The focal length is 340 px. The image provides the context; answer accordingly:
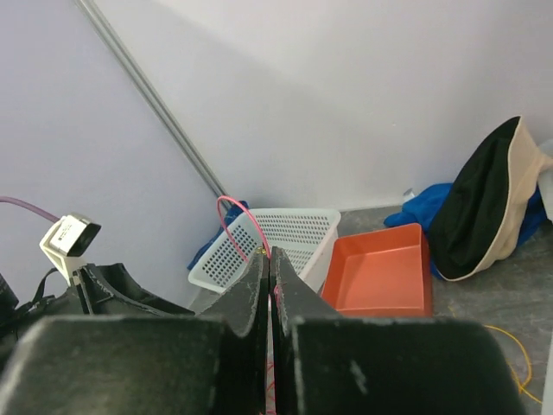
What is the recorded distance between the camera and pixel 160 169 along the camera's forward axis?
3.226ft

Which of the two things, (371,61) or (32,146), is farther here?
(32,146)

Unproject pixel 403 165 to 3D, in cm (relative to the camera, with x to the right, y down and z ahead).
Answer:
(29.5, -9.8, 77.5)

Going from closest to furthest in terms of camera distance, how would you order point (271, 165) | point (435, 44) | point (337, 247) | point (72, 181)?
point (435, 44) → point (337, 247) → point (72, 181) → point (271, 165)

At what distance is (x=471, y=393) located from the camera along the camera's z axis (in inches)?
1.15

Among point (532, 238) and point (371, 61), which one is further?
point (371, 61)

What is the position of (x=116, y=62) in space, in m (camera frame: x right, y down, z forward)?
(-0.430, -0.394, 0.907)

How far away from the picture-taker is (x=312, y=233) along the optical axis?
0.819m

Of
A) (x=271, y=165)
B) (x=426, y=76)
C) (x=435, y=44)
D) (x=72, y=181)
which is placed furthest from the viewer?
(x=271, y=165)

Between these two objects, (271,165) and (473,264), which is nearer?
(473,264)

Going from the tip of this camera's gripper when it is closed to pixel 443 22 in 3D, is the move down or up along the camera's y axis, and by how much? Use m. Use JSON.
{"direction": "up", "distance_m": 0.334}

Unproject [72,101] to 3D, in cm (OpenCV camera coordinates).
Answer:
(-49.3, -25.9, 81.3)

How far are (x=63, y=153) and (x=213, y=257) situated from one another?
17.20 inches

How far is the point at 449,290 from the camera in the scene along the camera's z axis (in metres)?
0.576

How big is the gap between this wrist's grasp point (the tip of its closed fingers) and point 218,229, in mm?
999

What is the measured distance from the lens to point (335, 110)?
0.759 m

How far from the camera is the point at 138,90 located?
3.109 ft

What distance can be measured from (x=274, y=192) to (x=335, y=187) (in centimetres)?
20.6

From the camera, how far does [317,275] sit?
0.685 meters

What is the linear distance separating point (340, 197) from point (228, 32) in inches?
19.40

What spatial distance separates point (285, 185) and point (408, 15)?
1.736 feet

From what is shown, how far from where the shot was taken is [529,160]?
0.494 metres

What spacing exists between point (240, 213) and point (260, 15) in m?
0.525

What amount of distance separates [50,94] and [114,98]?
0.499 ft

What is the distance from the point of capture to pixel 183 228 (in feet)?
3.370

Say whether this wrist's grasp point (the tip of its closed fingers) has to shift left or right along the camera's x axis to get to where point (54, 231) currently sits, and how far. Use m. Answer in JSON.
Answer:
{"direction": "left", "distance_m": 0.217}

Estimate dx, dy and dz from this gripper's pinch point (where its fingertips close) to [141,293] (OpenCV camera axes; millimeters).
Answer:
(-160, 82, 257)
